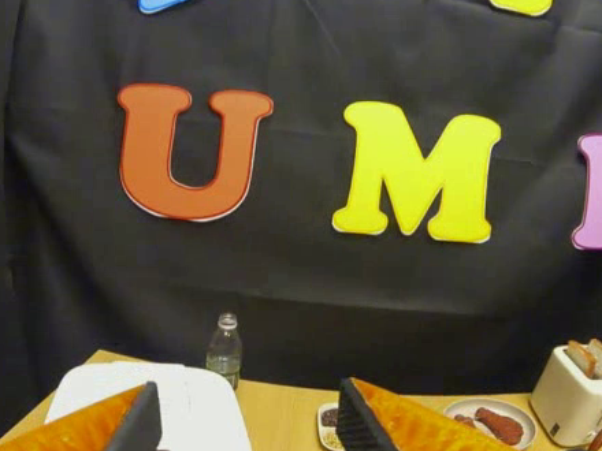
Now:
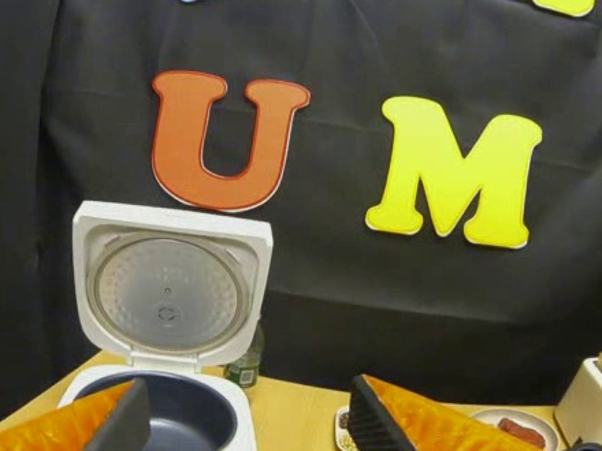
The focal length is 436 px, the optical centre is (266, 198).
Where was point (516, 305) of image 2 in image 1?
[484, 298]
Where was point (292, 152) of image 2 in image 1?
[258, 160]
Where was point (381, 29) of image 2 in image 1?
[340, 35]
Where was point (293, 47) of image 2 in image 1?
[255, 56]
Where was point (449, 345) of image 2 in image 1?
[421, 339]
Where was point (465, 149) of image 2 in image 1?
[426, 150]
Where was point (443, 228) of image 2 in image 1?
[408, 227]
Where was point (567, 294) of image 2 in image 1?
[532, 285]
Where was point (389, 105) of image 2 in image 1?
[351, 111]
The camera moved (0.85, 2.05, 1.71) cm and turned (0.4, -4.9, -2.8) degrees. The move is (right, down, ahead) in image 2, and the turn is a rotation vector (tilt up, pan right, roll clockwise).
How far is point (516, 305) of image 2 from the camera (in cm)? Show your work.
Same point in image 1: (484, 298)
Lens distortion: too large to triangulate
Depth by eye ≈ 73.7 cm
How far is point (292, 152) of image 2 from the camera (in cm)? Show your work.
Same point in image 1: (258, 160)
Lens distortion: too large to triangulate
Depth by eye ≈ 80.4 cm
